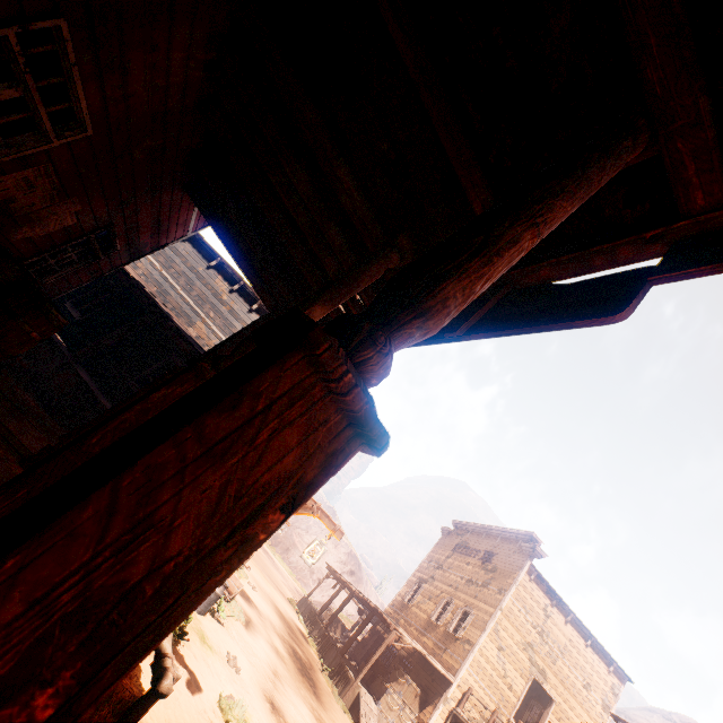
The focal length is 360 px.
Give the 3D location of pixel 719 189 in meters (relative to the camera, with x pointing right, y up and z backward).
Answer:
(1.65, 0.79, -1.67)

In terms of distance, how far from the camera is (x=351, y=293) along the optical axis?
319cm

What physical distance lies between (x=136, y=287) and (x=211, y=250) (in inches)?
176

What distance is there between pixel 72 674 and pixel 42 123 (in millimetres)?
4575

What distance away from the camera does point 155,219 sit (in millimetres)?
6930

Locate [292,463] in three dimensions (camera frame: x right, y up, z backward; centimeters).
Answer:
(-14, -20, -72)

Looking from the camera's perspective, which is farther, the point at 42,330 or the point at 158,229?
the point at 158,229

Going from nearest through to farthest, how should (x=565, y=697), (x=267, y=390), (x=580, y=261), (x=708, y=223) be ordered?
(x=267, y=390) → (x=708, y=223) → (x=580, y=261) → (x=565, y=697)

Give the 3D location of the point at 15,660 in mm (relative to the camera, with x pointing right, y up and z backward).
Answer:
(-484, -418, -505)

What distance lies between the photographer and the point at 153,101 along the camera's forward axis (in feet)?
12.8

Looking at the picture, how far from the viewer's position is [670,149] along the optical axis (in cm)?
170

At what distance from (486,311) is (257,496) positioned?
2235 millimetres

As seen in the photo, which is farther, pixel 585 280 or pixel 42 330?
pixel 42 330

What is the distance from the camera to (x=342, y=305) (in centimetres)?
516

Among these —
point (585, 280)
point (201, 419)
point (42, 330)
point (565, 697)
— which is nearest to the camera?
point (201, 419)

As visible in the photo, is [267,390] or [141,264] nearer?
[267,390]

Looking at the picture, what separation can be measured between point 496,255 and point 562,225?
1.69 m

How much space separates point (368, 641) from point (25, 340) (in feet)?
92.5

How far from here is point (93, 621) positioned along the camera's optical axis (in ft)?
1.81

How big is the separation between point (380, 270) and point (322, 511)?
4.26m

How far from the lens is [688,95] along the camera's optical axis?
5.13 feet

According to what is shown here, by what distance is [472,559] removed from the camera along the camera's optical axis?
2392cm

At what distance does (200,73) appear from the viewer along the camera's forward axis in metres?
3.92
